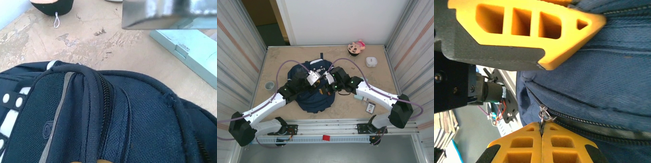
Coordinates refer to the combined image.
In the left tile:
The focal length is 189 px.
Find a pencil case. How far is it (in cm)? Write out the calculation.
Pixel: (196, 49)
Opposite edges: (187, 66), (210, 38)
Size in the image = √((210 − 187)² + (66 − 38)²) = 36 px
Physical size ≈ 7.1 cm
Depth = focal length × physical size / size in the image = 189 × 7.1 / 36 = 37.3 cm
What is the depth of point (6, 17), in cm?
57.0
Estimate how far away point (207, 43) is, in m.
0.354
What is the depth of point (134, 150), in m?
0.104
